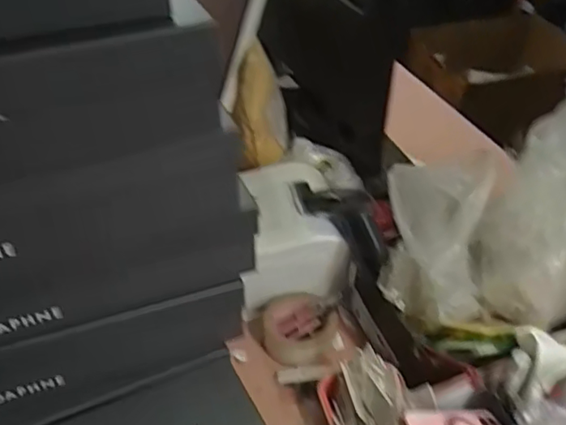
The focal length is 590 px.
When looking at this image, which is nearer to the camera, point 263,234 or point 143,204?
point 143,204

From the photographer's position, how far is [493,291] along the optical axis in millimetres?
695

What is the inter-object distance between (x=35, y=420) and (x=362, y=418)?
0.346 m

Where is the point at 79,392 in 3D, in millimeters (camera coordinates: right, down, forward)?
(-220, 196, 618)

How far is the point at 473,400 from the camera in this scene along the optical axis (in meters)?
0.636

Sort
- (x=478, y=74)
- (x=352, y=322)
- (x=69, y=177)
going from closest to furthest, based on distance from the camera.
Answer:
(x=69, y=177) < (x=352, y=322) < (x=478, y=74)

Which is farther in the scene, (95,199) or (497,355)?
(497,355)

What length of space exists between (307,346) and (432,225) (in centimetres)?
23.4

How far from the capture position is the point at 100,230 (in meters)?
0.506

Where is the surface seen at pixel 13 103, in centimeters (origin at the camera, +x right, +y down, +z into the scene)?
(-18.7, -7.4, 40.7)

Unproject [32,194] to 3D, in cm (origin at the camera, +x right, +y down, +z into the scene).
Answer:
(-19.8, -1.4, 46.0)

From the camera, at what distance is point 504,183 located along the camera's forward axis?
0.682m

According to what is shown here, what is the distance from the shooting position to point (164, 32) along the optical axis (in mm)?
429

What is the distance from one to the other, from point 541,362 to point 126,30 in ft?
1.689

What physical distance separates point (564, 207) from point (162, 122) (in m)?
0.439

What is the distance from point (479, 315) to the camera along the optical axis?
0.725 metres

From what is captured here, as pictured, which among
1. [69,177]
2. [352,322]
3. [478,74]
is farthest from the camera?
[478,74]

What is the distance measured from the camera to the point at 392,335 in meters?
0.777

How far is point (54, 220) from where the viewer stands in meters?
0.482

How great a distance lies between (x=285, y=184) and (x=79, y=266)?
38.8cm

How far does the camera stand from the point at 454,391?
635 mm

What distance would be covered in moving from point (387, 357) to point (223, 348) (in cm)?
20.2
